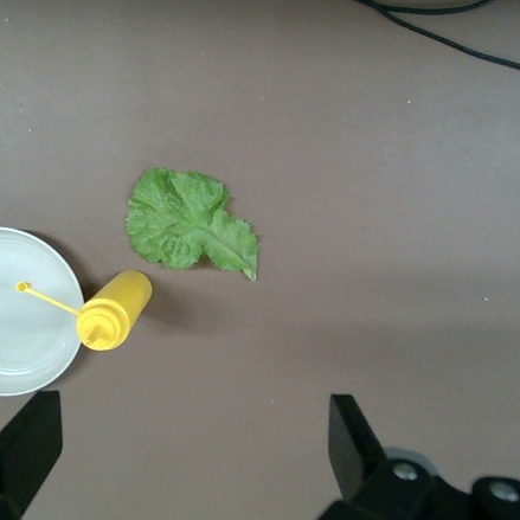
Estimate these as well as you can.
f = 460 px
How wide is the green lettuce leaf from the gripper's point of view? Give it in m. Leave out the unit.

0.144

